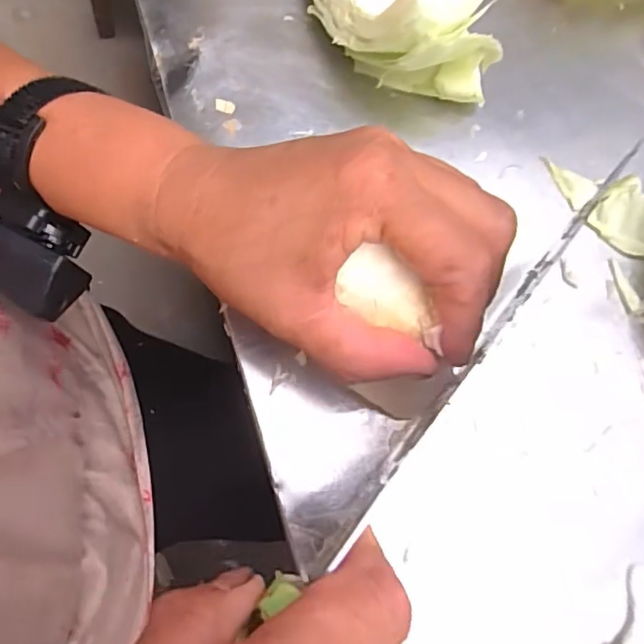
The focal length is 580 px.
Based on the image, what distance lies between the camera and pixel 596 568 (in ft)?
0.886

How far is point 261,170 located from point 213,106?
113mm

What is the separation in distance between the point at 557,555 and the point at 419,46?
218 mm

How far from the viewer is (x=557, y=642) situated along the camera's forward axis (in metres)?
0.258

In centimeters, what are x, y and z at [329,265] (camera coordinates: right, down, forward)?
(0.1, -2.0, 19.4)

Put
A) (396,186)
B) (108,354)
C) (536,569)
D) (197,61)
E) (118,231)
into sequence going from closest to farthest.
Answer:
(396,186)
(118,231)
(536,569)
(197,61)
(108,354)

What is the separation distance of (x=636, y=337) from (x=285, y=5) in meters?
0.245

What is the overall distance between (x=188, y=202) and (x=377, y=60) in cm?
14.0

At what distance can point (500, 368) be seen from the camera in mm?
282

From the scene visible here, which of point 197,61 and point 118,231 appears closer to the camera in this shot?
point 118,231

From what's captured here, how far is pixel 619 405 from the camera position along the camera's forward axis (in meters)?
0.290

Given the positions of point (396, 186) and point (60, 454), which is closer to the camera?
point (396, 186)

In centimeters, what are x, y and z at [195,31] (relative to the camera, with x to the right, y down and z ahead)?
(-7.0, -16.3, 29.7)

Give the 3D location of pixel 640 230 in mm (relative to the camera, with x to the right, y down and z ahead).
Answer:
(151, -48, 312)

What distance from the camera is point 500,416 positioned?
0.909ft

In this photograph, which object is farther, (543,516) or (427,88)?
(427,88)

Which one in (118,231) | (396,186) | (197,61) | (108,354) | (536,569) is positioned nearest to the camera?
(396,186)

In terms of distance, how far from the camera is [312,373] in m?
0.267

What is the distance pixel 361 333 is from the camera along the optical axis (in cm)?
21.2

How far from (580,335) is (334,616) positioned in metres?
0.192

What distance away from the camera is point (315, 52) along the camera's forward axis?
308mm

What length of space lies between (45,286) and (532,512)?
0.728ft

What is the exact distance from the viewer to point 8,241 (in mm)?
241
